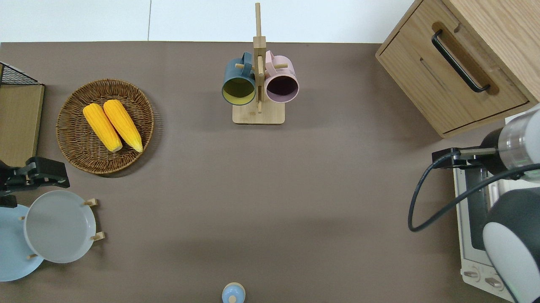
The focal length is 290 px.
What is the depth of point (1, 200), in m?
0.48
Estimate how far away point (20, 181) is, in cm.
43.0
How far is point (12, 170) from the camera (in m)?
0.42
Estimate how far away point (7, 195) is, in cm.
49.8
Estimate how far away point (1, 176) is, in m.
0.40
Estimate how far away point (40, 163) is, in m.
0.44
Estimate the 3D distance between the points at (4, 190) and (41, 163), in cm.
5.9
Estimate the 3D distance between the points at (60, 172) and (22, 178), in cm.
5.0
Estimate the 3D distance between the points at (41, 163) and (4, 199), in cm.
13.2
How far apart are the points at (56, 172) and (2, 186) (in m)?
0.07
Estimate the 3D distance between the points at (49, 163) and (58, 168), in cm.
2.3
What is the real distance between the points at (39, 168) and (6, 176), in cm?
3.8
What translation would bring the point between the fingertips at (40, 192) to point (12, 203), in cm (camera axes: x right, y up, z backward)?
-3.7, -1.7, 1.5
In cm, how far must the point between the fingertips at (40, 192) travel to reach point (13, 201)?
4.3
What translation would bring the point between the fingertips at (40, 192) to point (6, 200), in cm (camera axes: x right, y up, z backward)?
-3.9, -1.0, 2.5
